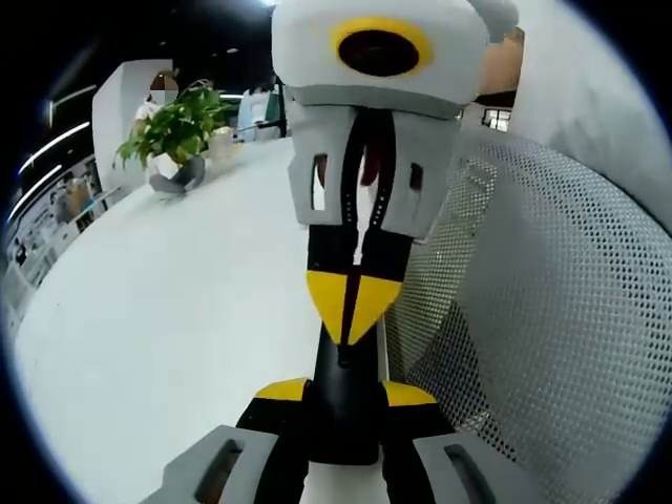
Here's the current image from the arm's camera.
Q: Which has more distance from the camera: the spot at 406,218 or the spot at 282,130?
[a] the spot at 282,130 [b] the spot at 406,218
A: a
Q: Can you tell how far the black remote control located at 342,420 is from the camera?
[a] 8.4 centimeters [b] 5.2 centimeters [c] 2.0 centimeters [d] 3.2 centimeters
A: a
Q: If you measured straight from the spot at 406,218 to the spot at 282,130 with a ruler, what would you get?
[a] 56.4 centimeters [b] 173.9 centimeters [c] 82.1 centimeters [d] 119.5 centimeters
A: b
Q: Pick the nearer of the spot at 402,334 and the spot at 405,223.
[a] the spot at 405,223 [b] the spot at 402,334
A: a
Q: Let me know the depth of the spot at 380,382.
[a] 1.5 centimeters [b] 5.2 centimeters [c] 2.8 centimeters [d] 9.7 centimeters
A: d
Q: Depth to the spot at 271,149, please.
[a] 82.9 centimeters [b] 38.7 centimeters
A: a
Q: Distance of the spot at 292,319 from camera < 21 centimeters?
[a] Yes [b] No
A: a
